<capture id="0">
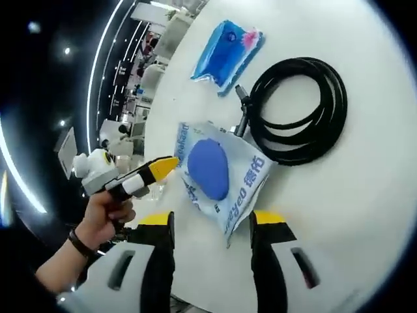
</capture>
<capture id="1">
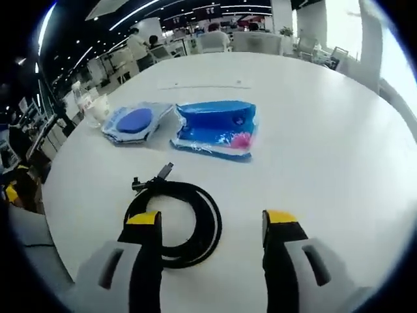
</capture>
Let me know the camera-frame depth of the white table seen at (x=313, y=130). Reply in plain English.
Looks like 20.1 cm.
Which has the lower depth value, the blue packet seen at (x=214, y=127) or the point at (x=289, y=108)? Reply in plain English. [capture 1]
It looks like the blue packet seen at (x=214, y=127) is nearer.
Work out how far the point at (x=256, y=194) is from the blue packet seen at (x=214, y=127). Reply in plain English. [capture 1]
Estimated: 11.9 cm.
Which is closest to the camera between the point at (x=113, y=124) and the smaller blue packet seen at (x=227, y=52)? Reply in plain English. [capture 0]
The smaller blue packet seen at (x=227, y=52), it seems.
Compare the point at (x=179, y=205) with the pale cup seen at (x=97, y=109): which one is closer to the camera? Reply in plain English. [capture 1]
Pretty sure it's the point at (x=179, y=205).
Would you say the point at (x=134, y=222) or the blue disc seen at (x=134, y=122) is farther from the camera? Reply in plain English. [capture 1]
The blue disc seen at (x=134, y=122) is further.
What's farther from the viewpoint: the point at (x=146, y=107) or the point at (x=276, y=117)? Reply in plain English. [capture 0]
The farther one is the point at (x=146, y=107).
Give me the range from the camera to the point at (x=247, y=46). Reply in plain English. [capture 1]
92.1 cm from the camera.
